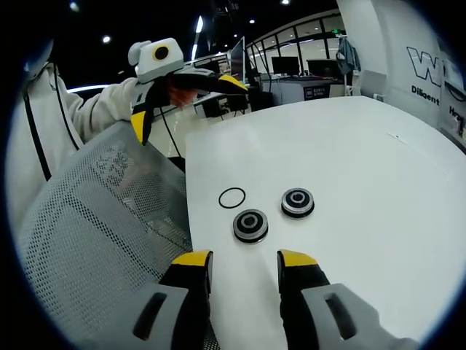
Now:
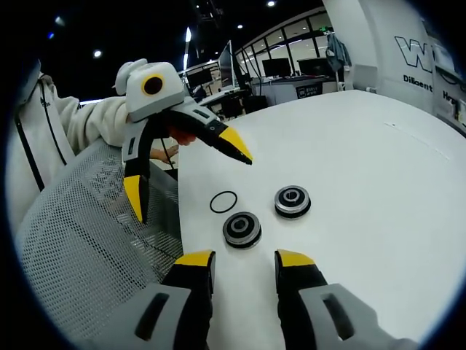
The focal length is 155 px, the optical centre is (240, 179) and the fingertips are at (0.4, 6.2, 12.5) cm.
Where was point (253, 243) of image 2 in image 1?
[260, 239]
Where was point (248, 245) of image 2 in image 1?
[256, 240]
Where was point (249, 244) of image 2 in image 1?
[257, 239]
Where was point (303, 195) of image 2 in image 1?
[308, 197]
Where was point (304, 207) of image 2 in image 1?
[308, 209]
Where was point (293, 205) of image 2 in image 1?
[299, 206]
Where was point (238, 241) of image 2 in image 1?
[247, 236]
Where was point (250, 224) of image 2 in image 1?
[259, 222]
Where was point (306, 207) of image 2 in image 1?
[310, 209]
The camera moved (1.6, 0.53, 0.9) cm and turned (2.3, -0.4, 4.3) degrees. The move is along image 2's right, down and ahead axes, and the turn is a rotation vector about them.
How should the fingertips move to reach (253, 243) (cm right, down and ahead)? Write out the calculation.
Match in image 1: (260, 239)
Lens distortion: too large to triangulate
Depth by eye ~ 15.4 cm
Right of the camera ~ 1.4 cm
Down from the camera ~ 6.8 cm
Offset = (right, down, depth) - fingertips = (1.4, 6.8, 15.4) - (0.4, 6.2, 12.5) = (1.0, 0.6, 2.9) cm
Would closing now pinch that exact spot? no
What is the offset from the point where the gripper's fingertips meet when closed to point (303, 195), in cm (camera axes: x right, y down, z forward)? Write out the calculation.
Match in image 1: (308, 197)
Lens distortion: small
With the camera's turn undone = (308, 197) rotated by (-2.3, 0.4, -4.3) degrees = (311, 198)
Shift in x = 311 - 303 = 8 px, too small to triangulate
Depth by eye ~ 17.1 cm
Right of the camera ~ 7.5 cm
Down from the camera ~ 1.8 cm
Offset = (right, down, depth) - fingertips = (7.5, 1.8, 17.1) - (0.4, 6.2, 12.5) = (7.1, -4.4, 4.6) cm
Would closing now pinch that exact spot? no
